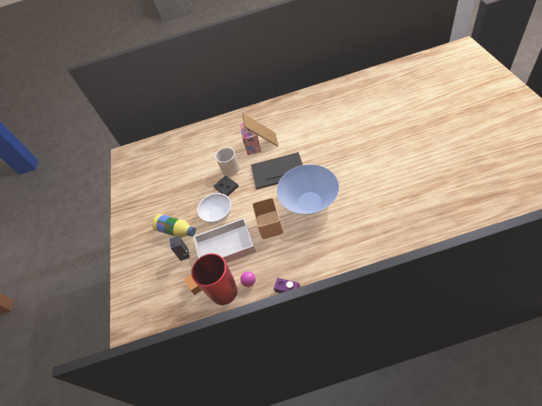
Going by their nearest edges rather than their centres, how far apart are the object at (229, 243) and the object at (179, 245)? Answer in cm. 3.1
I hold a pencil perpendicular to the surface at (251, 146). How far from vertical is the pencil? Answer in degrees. 90
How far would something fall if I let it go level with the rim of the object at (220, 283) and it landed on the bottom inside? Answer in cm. 13.9
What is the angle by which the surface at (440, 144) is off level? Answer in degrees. 0
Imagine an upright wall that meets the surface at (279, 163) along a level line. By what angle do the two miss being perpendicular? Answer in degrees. 0
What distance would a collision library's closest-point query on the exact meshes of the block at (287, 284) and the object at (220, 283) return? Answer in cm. 10.3
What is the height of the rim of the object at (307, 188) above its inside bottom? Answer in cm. 6.8
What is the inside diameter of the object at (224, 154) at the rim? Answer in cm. 6.2
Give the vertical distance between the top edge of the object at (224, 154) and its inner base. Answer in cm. 7.1
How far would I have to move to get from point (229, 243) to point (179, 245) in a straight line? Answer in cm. 14.7
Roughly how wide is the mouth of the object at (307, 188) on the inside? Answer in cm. 18.3
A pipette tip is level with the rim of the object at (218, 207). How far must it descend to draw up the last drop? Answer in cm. 3.4
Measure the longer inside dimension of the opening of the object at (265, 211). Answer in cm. 8.7
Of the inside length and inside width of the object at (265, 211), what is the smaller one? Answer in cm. 6.3
